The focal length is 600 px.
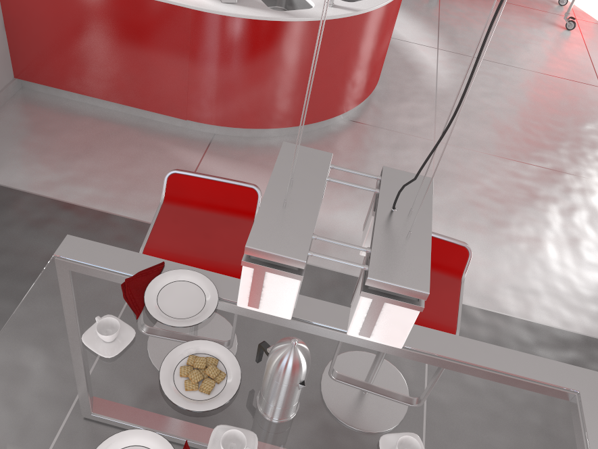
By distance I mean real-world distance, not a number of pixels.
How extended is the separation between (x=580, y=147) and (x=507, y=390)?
349 cm

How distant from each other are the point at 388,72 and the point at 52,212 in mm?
2982

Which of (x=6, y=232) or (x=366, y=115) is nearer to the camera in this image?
(x=6, y=232)

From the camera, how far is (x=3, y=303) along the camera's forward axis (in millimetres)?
2810

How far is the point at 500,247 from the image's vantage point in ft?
12.1

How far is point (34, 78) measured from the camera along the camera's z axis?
3.93 metres

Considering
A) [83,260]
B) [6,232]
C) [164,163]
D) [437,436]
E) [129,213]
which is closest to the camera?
[437,436]

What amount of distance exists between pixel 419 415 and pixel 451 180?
2.69 metres

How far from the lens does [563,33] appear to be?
20.3 feet

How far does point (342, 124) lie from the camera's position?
4358mm

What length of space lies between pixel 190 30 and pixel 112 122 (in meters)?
0.87

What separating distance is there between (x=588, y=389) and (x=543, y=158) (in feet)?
9.86

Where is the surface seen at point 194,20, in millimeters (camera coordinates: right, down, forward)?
(-602, -1179, 3445)

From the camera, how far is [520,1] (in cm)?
664

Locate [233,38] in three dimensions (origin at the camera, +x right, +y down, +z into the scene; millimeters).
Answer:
(-385, -1094, 3504)

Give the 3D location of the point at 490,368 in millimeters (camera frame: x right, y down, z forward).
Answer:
(560, 420, 1772)

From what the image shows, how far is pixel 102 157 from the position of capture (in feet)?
12.0

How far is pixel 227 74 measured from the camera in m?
3.67

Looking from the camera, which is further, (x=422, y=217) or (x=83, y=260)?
(x=83, y=260)

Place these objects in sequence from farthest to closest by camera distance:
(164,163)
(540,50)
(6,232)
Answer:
(540,50), (164,163), (6,232)

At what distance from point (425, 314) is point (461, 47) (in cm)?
403

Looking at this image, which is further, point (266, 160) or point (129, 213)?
point (266, 160)

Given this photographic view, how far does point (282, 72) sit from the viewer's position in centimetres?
372
